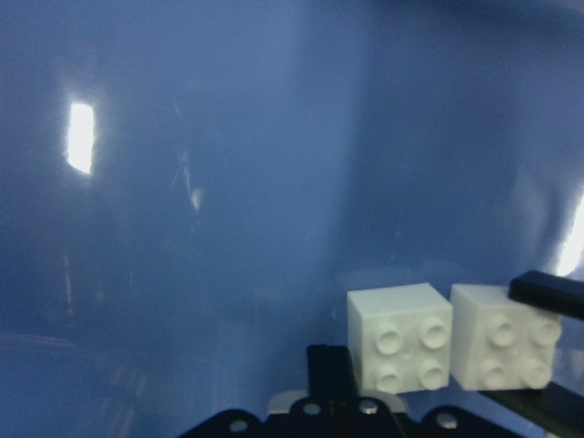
Operator: Can you tell if the surface at (177, 82) is more than 220 millimeters away from the camera?
Robot: no
Operator: How far away from the viewer does the surface at (2, 204) sit?
Robot: about 137 millimeters
Operator: Say the depth of the tray floor @ (228, 182).
Robot: about 147 millimeters
Operator: The surface at (286, 261) from the tray floor @ (228, 182), distance?
Robot: about 37 millimeters
Operator: Distance of the surface at (516, 166) from the lens?
Robot: about 162 millimeters
Operator: Does the surface at (254, 163) sit beyond the 310 millimeters mark from the camera?
Robot: no
